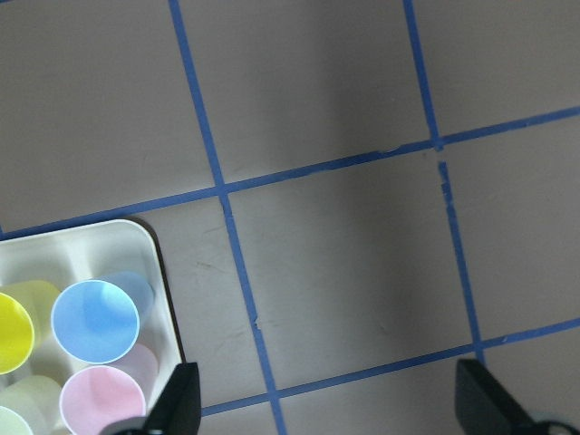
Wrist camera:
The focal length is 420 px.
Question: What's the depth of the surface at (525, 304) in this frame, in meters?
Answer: Estimated at 0.467 m.

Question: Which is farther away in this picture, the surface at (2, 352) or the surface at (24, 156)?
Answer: The surface at (24, 156), it's more distant.

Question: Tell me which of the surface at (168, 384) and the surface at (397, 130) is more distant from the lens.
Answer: The surface at (397, 130) sits farther back.

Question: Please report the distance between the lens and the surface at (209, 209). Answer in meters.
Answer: Depth: 0.434 m.

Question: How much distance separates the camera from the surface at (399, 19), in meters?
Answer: 0.425 m.

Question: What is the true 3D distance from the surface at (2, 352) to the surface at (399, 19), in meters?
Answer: Around 0.481 m.

